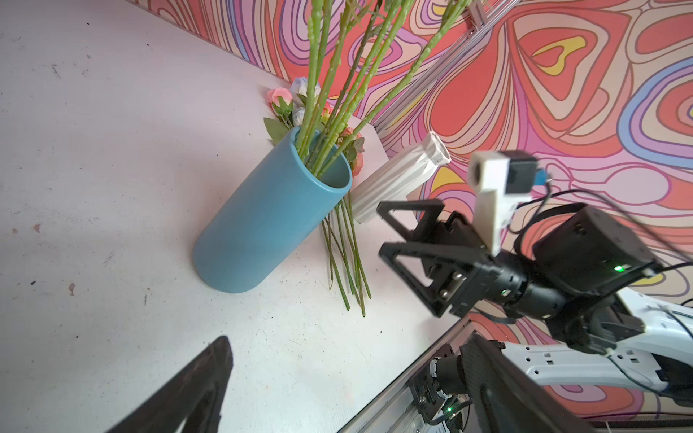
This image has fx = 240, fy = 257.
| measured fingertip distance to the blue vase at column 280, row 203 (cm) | 13.9 |
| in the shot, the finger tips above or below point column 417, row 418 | above |
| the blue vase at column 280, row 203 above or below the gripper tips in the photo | above |
